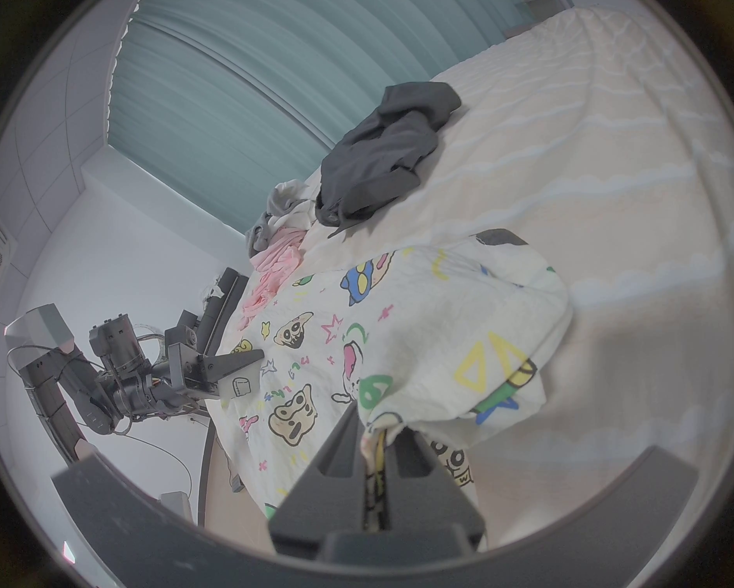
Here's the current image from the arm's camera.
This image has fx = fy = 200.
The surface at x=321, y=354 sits 0.18 metres from the camera.
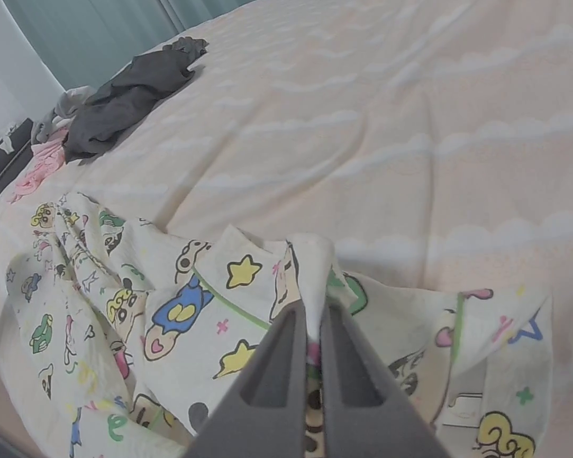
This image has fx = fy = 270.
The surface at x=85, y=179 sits 0.45 metres from the camera.
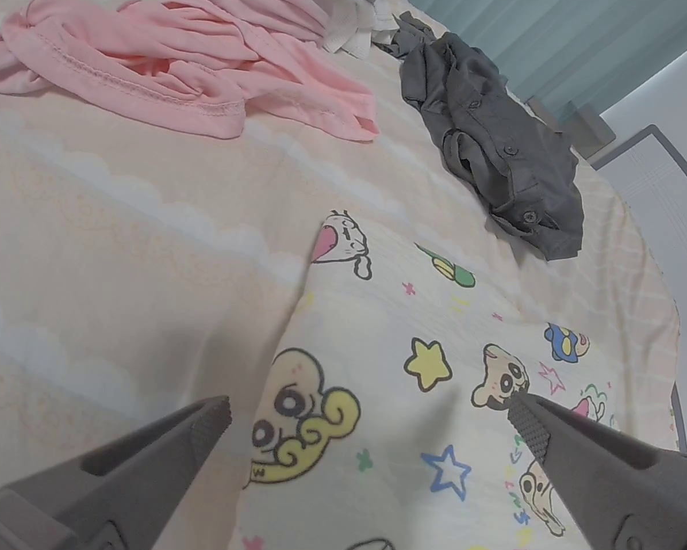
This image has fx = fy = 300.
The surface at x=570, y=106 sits 1.24 metres from the camera.
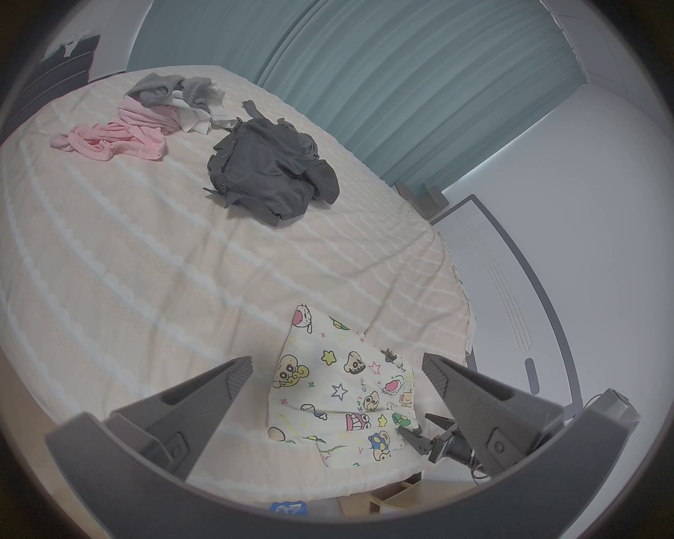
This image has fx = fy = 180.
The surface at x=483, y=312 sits 0.76 metres from the camera.
